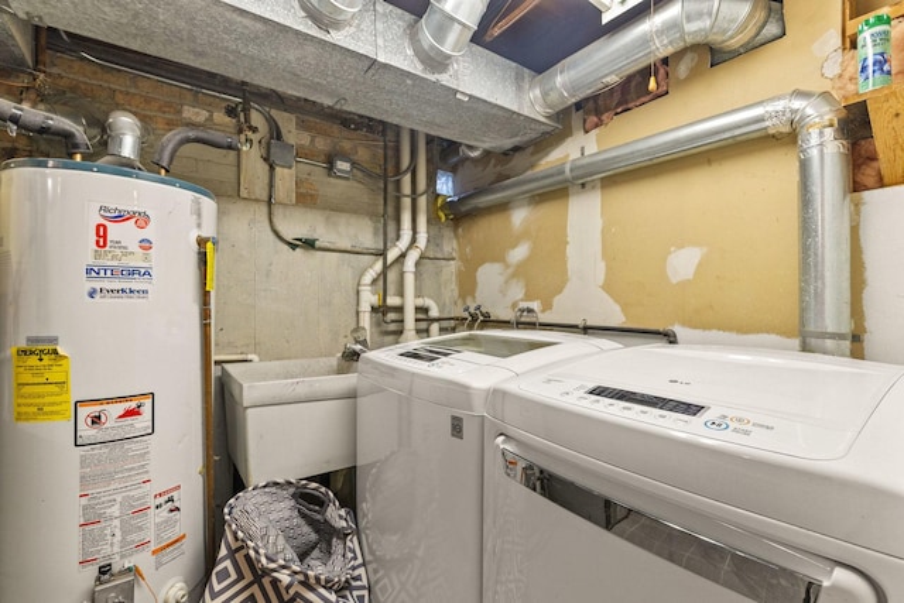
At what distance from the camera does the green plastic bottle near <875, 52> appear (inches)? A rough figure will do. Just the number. 44
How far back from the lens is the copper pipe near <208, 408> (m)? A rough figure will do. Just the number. 1.40
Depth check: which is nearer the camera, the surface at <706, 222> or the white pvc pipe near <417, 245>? surface at <706, 222>
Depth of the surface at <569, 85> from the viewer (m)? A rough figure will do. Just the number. 1.68
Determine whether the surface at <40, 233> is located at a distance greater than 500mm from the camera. Yes
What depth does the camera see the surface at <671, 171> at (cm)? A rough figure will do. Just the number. 162
